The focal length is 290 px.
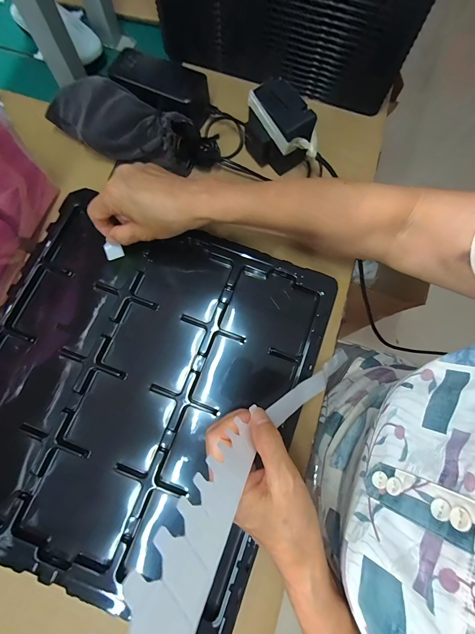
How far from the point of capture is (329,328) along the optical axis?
35.4 cm

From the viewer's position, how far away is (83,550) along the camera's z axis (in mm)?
279

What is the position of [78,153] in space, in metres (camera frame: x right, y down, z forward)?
(-0.219, -0.225, 0.405)

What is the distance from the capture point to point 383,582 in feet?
0.65

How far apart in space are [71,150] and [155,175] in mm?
206

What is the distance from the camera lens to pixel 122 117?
35.4 centimetres

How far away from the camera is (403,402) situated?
0.26m

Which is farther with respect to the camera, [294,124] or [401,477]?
[294,124]

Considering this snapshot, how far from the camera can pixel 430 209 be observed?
10.61 inches

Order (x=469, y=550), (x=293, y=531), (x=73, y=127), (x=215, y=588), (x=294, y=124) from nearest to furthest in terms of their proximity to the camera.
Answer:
(x=469, y=550)
(x=293, y=531)
(x=215, y=588)
(x=294, y=124)
(x=73, y=127)

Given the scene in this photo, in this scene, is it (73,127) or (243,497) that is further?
(73,127)

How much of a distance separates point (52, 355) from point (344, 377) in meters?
0.44

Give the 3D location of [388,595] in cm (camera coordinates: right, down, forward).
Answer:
(9.9, 18.4, 19.4)

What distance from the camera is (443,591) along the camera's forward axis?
0.17m

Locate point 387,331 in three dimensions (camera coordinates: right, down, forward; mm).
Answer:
(549, 53, 1075)

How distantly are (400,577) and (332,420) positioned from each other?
19.8 cm

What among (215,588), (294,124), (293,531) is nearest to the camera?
(293,531)

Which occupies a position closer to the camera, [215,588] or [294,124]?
[215,588]

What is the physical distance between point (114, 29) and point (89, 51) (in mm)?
62

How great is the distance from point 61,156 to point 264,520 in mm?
490

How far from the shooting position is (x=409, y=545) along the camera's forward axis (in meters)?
0.20

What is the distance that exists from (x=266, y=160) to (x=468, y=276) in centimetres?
28.1

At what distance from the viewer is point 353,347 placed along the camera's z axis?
1.718ft
